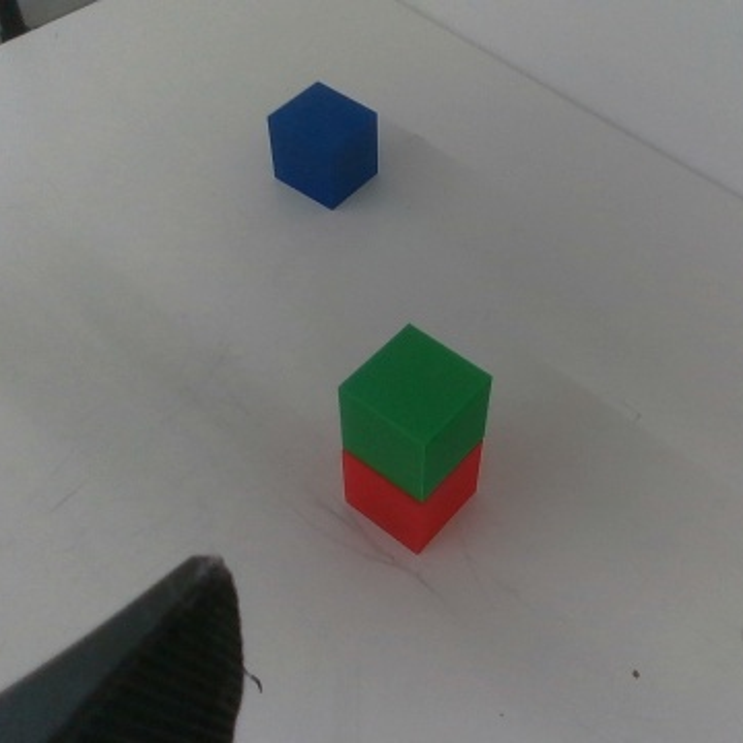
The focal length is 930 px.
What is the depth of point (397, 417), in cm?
39.7
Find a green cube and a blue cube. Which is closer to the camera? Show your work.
Green cube: at (415, 399), depth ≈ 40.4 cm
Blue cube: at (322, 124), depth ≈ 59.1 cm
Compare the depths: 40.4 < 59.1
Answer: green cube
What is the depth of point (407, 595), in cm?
45.8
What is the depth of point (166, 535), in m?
0.47
